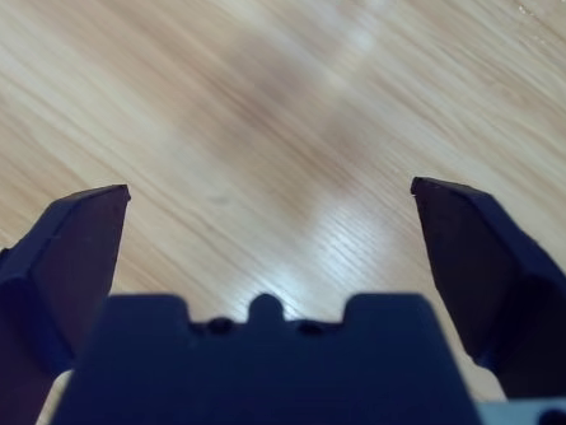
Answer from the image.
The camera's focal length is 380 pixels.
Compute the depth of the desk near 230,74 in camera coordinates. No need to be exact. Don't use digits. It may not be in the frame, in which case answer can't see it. twenty-four centimetres
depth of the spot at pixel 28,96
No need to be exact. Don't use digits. twenty-four centimetres
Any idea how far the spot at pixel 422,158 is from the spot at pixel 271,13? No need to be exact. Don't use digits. thirteen centimetres
